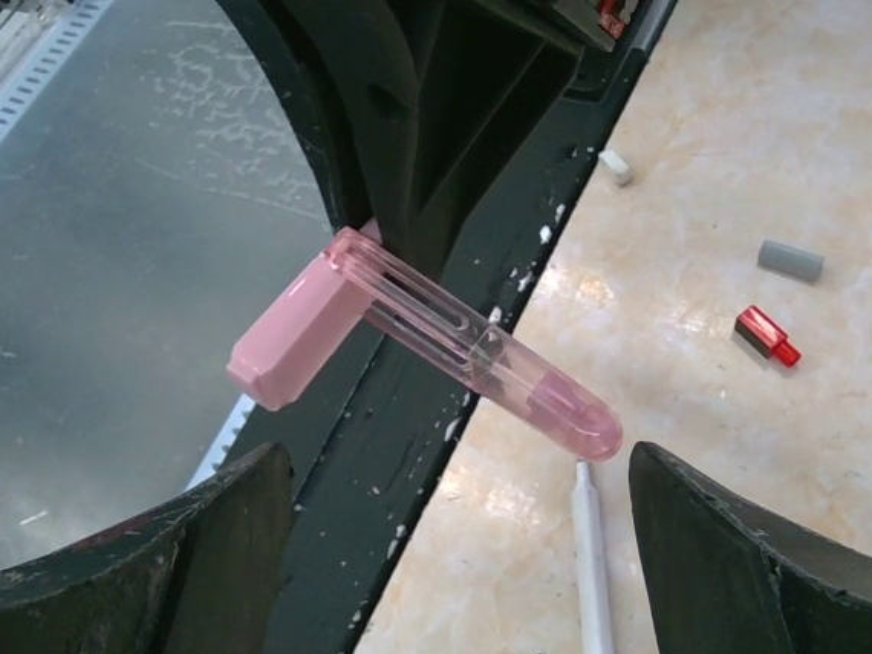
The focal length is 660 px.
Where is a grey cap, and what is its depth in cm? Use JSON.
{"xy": [785, 259], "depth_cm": 33.7}
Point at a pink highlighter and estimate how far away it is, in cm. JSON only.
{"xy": [357, 284], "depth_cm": 16.1}
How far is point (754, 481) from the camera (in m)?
0.306
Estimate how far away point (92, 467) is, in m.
0.391
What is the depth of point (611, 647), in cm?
28.9
